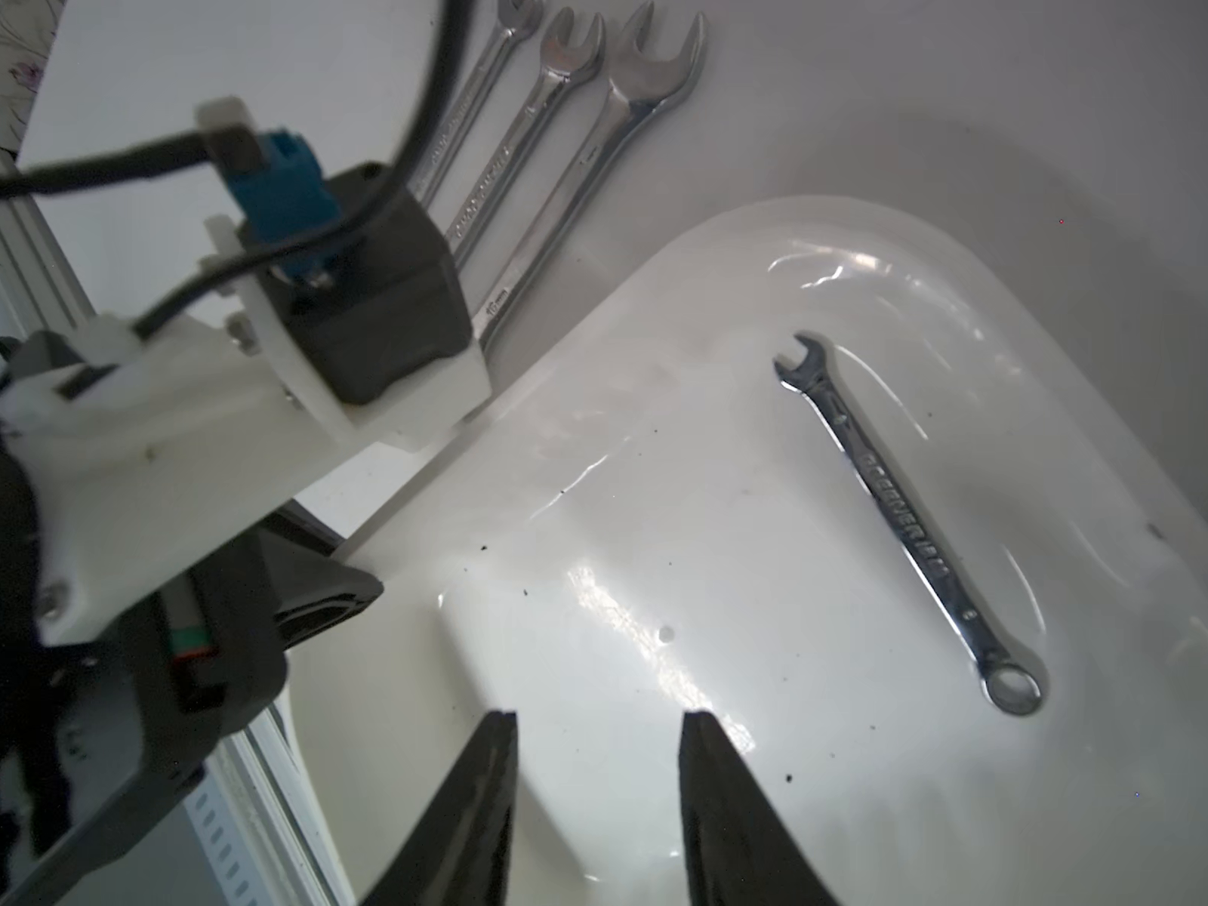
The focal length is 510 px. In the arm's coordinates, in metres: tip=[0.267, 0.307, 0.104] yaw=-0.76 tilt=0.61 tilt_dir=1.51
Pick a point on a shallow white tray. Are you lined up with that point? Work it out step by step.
Shallow white tray: pixel (645, 550)
Spot straight below the gripper: (693, 600)
Offset right in the picture ~ -0.018 m
Offset up in the picture ~ 0.015 m
Picture right, in the arm's axes = (cos(yaw), sin(yaw)) = (cos(-0.76), sin(-0.76)) = (0.725, -0.689)
Picture up, in the arm's axes = (-sin(yaw), cos(yaw)) = (0.689, 0.725)
Move = offset right * picture right + offset up * picture up = -0.018 * (0.725, -0.689) + 0.015 * (0.689, 0.725) = (-0.003, 0.023) m
Target = tip + move = (0.267, 0.307) + (-0.003, 0.023) = (0.264, 0.330) m
Length of the move = sqrt((-0.003)**2 + 0.023**2) = 0.023 m
Lined up (within 0.02 m)? 0.023 >= 0.02, so no
